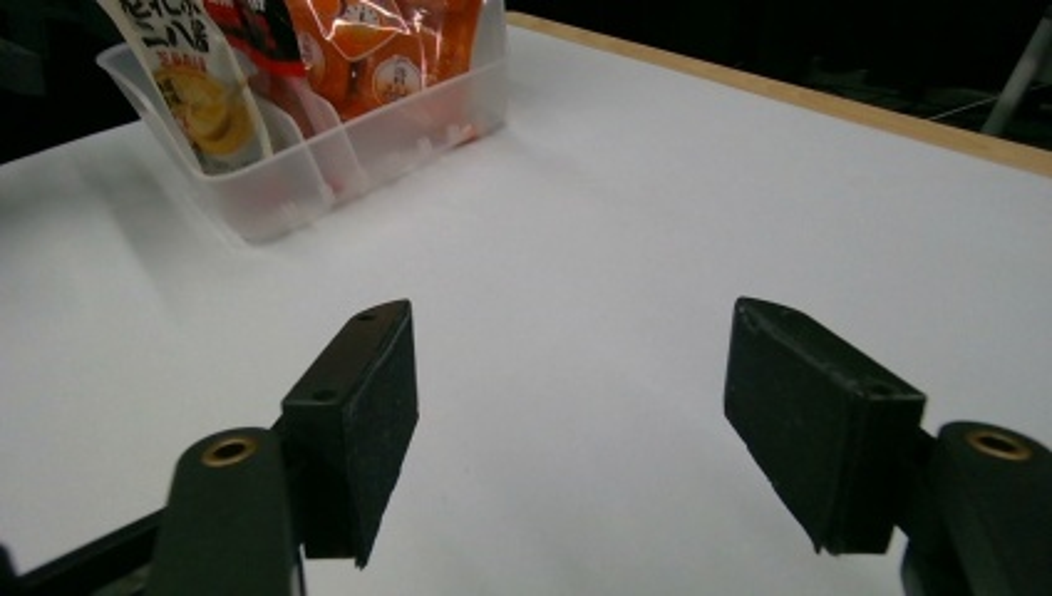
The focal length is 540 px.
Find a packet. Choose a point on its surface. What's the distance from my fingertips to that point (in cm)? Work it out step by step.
Where the fingertips would meet: at (567, 329), depth ≈ 11.2 cm
Packet: at (177, 43), depth ≈ 29.3 cm
Forward = object depth − fingertip depth = 29.3 − 11.2 = 18.1 cm
Right of the fingertips ≈ -19.9 cm
Down from the fingertips ≈ -14.6 cm
Distance = √(forward² + right² + down²) = √(18.1² + (-19.9)² + (-14.6)²) = 30.6 cm
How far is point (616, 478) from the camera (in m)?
0.199
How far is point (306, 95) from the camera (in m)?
0.314
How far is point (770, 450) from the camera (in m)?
0.087
